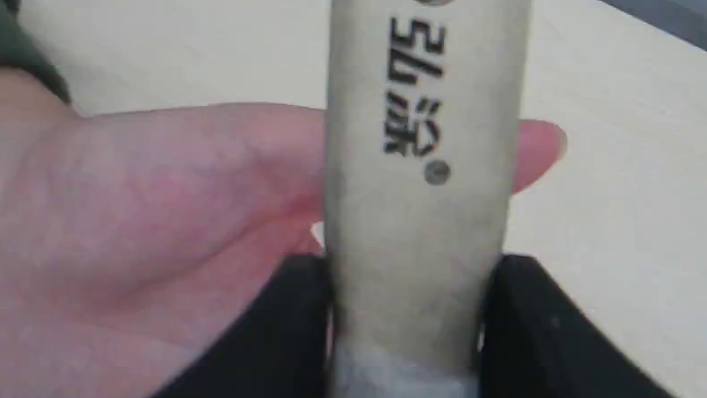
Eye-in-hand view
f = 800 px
1. the depth at the paintbrush located at (430, 105)?
A: 94 mm
B: 157 mm
C: 57 mm
D: 34 mm
A
2. distance camera the spot at pixel (266, 305)
A: 27 mm
B: 51 mm
C: 99 mm
C
3. How far do you reckon the paintbrush located at (430, 105) is from the spot at pixel (424, 264)?
A: 44 mm
B: 21 mm
C: 188 mm
D: 91 mm
B
4. The spot at pixel (649, 288) is how far from the camera?
A: 296 mm
B: 177 mm
C: 494 mm
A
